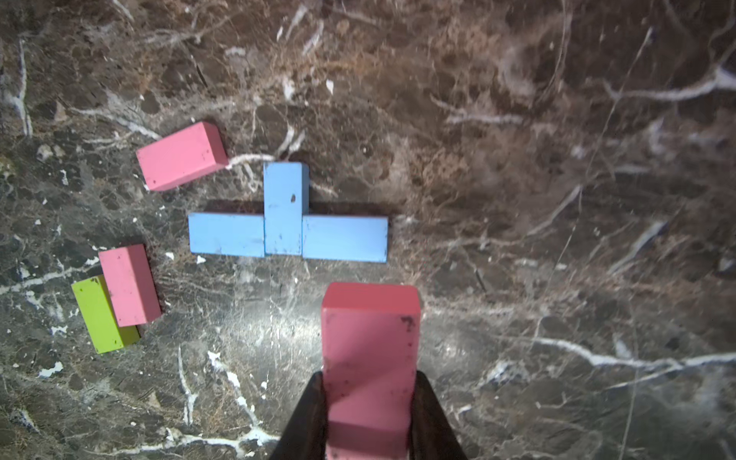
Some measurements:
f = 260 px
Prompt: Judging sizes from this photo as if everything were the same distance away, would you underestimate or overestimate the size of the blue block @ <335, 237> relative to the pink block @ <372, 315>?
Response: underestimate

Prompt: If I tell you to grab whichever is farther right in the image, which do you take, the lime green block @ <111, 337> or the blue block @ <335, 237>?
Response: the blue block

Prompt: To look directly at the lime green block @ <111, 337>, should a person facing the camera head-on turn right or left?
Response: right

Prompt: Would a leftward swipe starting at the blue block @ <335, 237>, as seen by the camera, head toward the pink brick @ <126, 269>?
Response: yes

Prompt: For a person standing where the camera is and facing the same way, which hand, right or left, is farther from the pink brick @ <126, 269>?
Response: right

